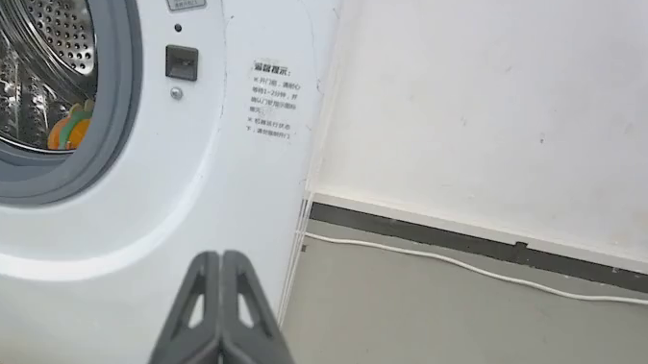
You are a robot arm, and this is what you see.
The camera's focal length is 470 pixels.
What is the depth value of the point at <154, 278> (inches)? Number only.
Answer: 15.7
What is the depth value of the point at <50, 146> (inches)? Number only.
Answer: 20.7
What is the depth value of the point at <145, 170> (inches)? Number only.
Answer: 14.4
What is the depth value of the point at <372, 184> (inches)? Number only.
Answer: 36.9
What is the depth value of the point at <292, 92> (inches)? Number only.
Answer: 11.8
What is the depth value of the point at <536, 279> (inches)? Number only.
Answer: 37.5
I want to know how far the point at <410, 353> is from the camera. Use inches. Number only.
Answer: 29.9
